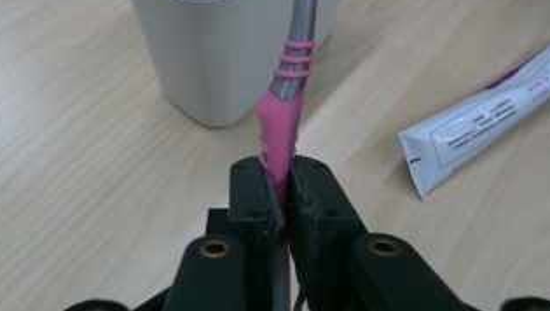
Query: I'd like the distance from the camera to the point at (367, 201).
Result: about 244 millimetres
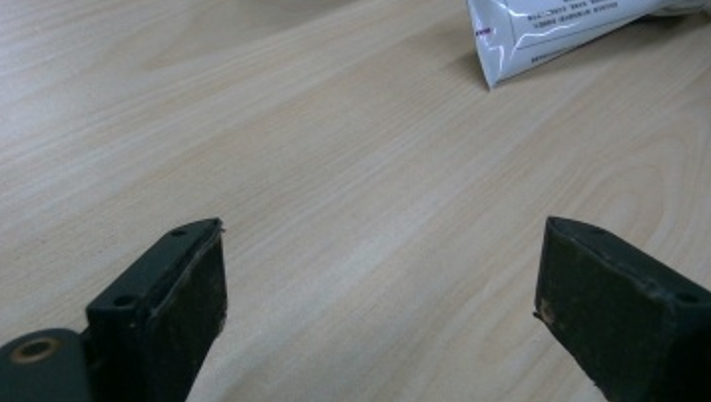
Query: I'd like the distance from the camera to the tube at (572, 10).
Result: about 211 millimetres
